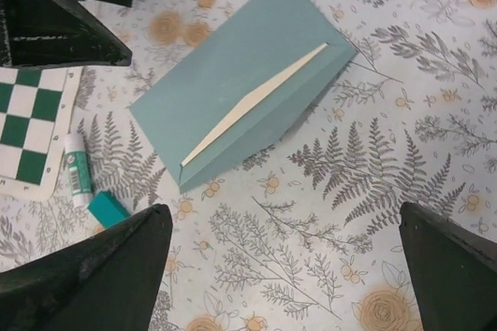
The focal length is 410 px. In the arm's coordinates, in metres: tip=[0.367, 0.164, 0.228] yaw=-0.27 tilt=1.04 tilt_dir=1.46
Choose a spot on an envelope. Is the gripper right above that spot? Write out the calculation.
Envelope: at (278, 30)
Going straight down, the gripper lands at: (351, 219)
Error right in the image ~ -0.068 m
Error up in the image ~ 0.190 m
Image right, in the arm's axes = (cos(yaw), sin(yaw)) = (cos(-0.27), sin(-0.27)) = (0.964, -0.267)
Image up, in the arm's axes = (-sin(yaw), cos(yaw)) = (0.267, 0.964)
Move = error right * image right + error up * image up = -0.068 * (0.964, -0.267) + 0.190 * (0.267, 0.964) = (-0.015, 0.201) m
New position = tip + move = (0.367, 0.164) + (-0.015, 0.201) = (0.352, 0.365) m
Length of the move = sqrt((-0.015)**2 + 0.201**2) = 0.202 m
Lined up (within 0.02 m)? 0.202 >= 0.02, so no
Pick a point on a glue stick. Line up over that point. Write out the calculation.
Glue stick: at (74, 140)
Going straight down, the gripper lands at: (351, 219)
Error right in the image ~ -0.298 m
Error up in the image ~ 0.086 m
Image right, in the arm's axes = (cos(yaw), sin(yaw)) = (cos(-0.27), sin(-0.27)) = (0.964, -0.267)
Image up, in the arm's axes = (-sin(yaw), cos(yaw)) = (0.267, 0.964)
Move = error right * image right + error up * image up = -0.298 * (0.964, -0.267) + 0.086 * (0.267, 0.964) = (-0.264, 0.162) m
New position = tip + move = (0.367, 0.164) + (-0.264, 0.162) = (0.103, 0.326) m
Length of the move = sqrt((-0.264)**2 + 0.162**2) = 0.310 m
Lined up already (within 0.02 m)? 0.310 >= 0.02, so no
